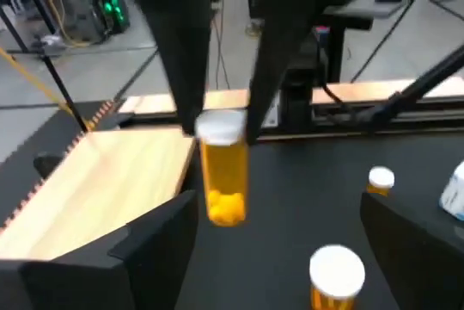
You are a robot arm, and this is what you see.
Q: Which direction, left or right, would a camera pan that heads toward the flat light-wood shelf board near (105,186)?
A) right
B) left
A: B
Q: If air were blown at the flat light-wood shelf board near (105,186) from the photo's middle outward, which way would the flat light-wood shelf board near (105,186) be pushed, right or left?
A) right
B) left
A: B
